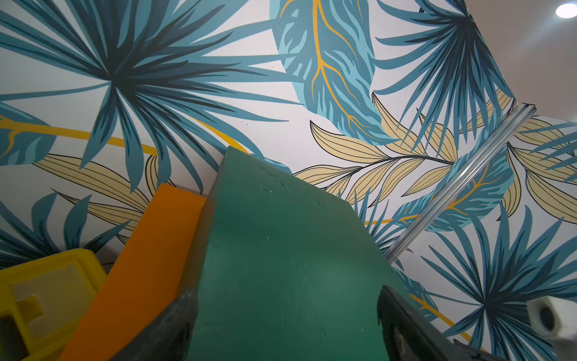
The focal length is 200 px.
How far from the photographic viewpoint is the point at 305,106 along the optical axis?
17.10 inches

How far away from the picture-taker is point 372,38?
0.410m

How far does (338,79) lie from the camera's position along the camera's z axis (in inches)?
16.87

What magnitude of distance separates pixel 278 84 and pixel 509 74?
637 millimetres

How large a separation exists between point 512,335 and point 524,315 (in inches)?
2.14

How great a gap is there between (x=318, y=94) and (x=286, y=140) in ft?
0.371

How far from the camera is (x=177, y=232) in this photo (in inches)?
11.52

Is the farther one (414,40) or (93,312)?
(414,40)

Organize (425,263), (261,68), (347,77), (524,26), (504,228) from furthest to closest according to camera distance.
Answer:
(425,263) → (504,228) → (524,26) → (347,77) → (261,68)

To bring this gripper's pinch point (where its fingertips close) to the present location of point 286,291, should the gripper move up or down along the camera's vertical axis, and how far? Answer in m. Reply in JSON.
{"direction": "down", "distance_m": 0.044}

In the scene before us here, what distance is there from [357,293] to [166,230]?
262 millimetres

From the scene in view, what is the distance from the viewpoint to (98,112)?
1.091ft

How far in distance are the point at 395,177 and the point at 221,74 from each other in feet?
1.767

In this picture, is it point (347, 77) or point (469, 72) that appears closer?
point (347, 77)

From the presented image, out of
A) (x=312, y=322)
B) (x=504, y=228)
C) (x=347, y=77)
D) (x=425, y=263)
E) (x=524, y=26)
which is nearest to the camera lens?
(x=312, y=322)

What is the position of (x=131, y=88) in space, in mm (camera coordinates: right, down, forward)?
(-257, -140, 331)

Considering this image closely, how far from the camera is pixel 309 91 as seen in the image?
422mm

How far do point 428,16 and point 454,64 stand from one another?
0.145 metres

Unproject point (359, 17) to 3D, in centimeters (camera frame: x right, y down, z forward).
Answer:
(13.6, -29.0, 38.5)

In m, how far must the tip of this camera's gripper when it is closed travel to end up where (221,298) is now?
0.080

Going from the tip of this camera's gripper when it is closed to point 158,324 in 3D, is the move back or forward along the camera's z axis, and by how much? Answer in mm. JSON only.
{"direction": "back", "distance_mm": 25}

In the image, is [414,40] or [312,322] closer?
[312,322]

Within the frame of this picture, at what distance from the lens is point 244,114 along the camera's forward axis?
40.5 cm

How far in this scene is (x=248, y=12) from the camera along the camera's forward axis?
1.086 ft

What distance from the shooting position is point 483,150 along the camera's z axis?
0.637 metres

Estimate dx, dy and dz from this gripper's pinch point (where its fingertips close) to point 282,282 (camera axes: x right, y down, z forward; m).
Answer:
(-0.006, 0.038, 0.091)

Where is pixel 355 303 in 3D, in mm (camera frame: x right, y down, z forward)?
(71, 122, 213)
